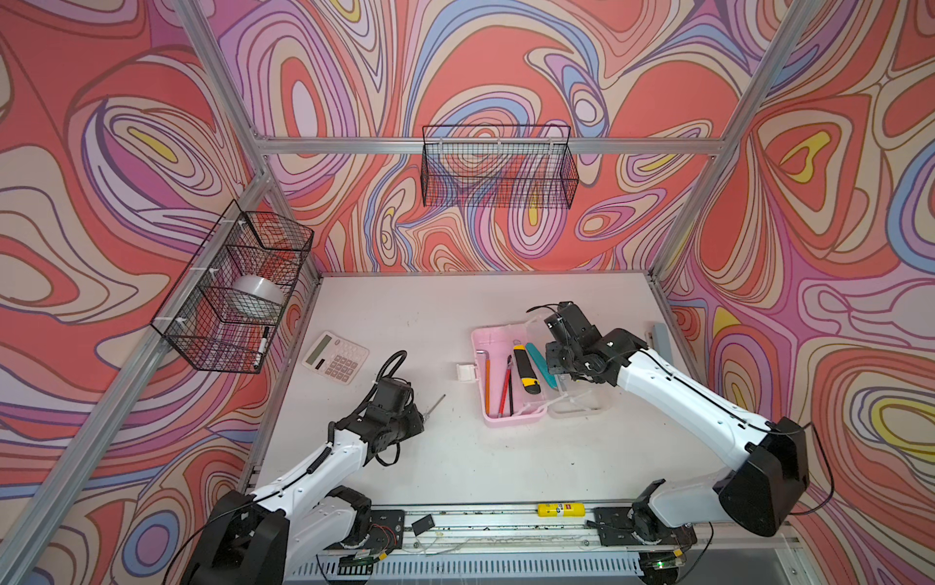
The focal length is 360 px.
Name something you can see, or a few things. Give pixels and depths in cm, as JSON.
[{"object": "silver tape roll", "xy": [251, 288], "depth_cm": 74.9}, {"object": "pink calculator", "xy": [333, 356], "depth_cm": 99.9}]
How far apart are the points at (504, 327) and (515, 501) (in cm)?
42.5
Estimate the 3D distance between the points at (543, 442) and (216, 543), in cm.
66.1
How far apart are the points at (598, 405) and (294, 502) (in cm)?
72.9
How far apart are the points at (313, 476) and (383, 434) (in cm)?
14.6
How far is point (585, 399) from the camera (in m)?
0.939
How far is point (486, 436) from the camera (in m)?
0.886
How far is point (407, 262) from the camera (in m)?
1.240
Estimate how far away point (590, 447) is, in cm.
88.0
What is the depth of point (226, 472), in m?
0.808
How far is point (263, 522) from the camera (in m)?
0.411
